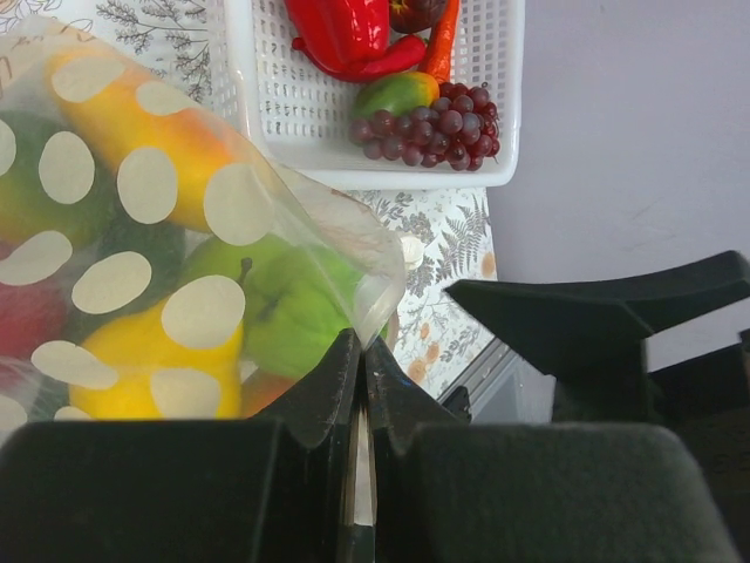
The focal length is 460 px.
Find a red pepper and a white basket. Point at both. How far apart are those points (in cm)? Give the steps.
Red pepper: at (345, 34), depth: about 35.9 cm
White basket: at (272, 94), depth: about 38.9 cm
Difference across the image: about 7.2 cm
Depth difference = 38.9 - 35.9 = 3.0 cm
Distance = sqrt(difference across the image^2 + depth difference^2) = sqrt(7.2^2 + 3.0^2) = 7.8 cm
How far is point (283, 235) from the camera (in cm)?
15.6
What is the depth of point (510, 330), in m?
0.226
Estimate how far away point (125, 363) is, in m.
0.152
